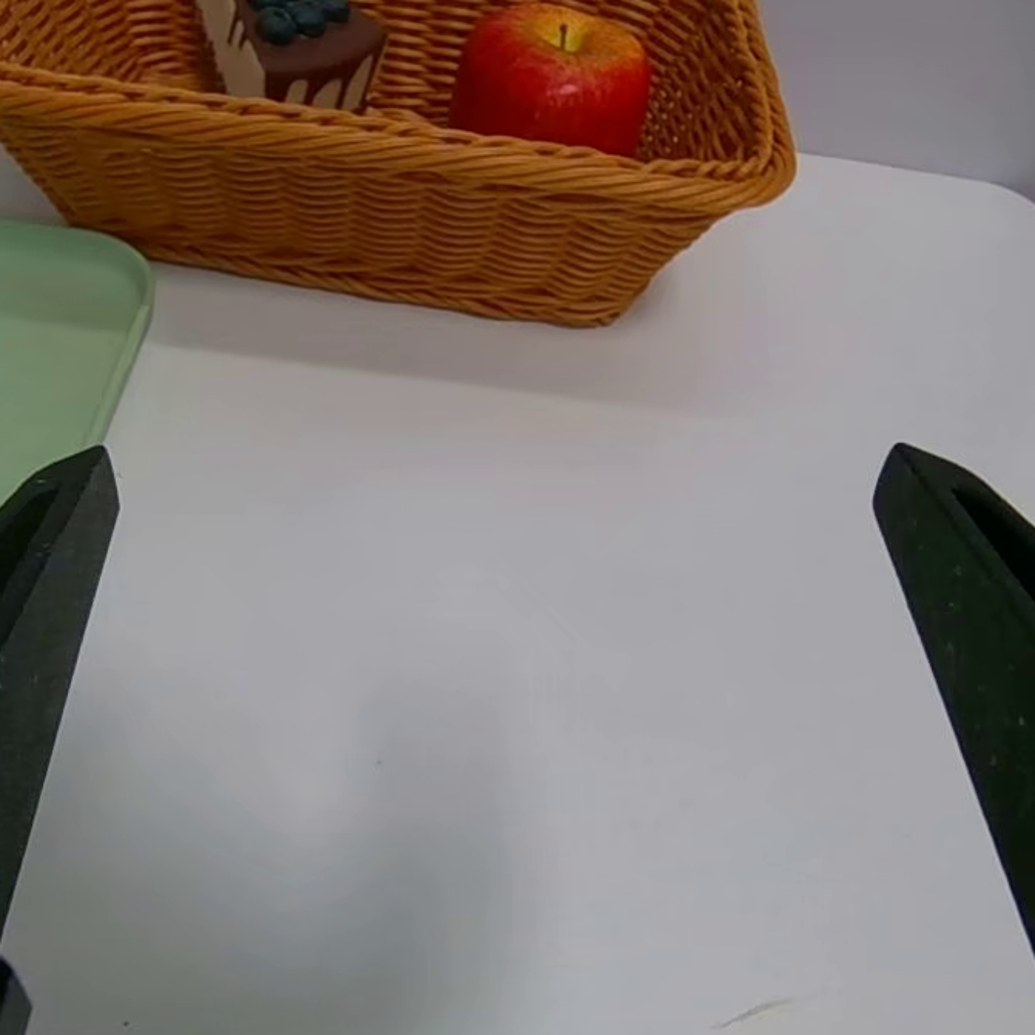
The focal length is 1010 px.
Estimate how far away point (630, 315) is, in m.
0.411
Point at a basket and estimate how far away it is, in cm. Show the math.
Pixel: (374, 204)
Edge pixels: (0, 142), (790, 142)
Apparent span = 790 - 0 = 790 px
Physical span: about 26.7 cm
Distance from the camera = focal length * physical span / apparent span = 1010 * 26.7 / 790 = 34.1 cm
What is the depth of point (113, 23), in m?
0.443
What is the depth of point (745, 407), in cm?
38.3
